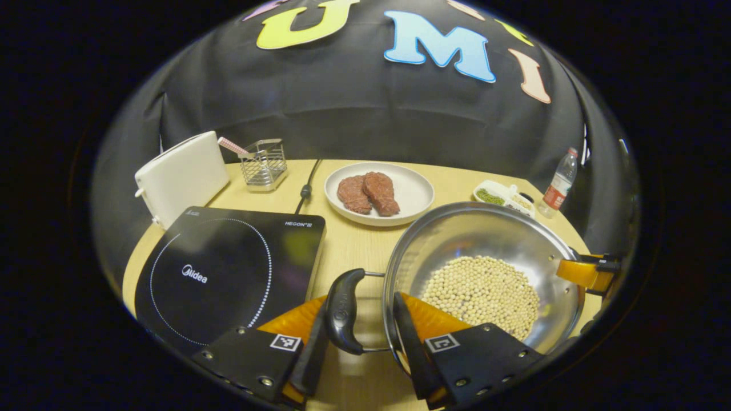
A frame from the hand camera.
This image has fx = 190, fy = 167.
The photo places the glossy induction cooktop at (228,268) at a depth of 15 cm.
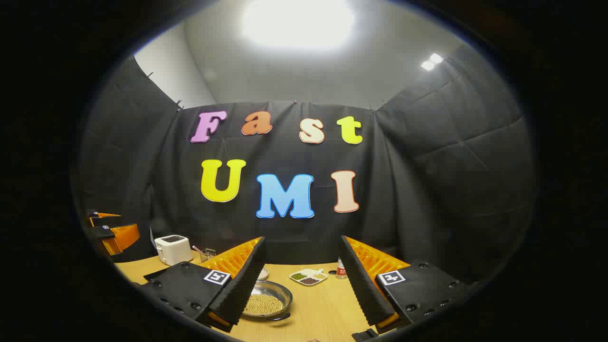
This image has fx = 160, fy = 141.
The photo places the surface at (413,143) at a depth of 68 cm.
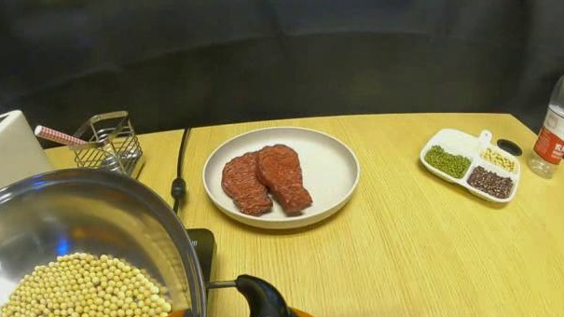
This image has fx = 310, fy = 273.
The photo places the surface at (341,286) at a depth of 27 cm.
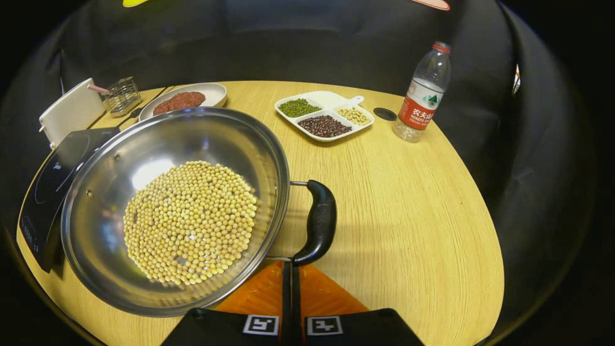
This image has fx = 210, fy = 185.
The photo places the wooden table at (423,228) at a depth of 22 cm.
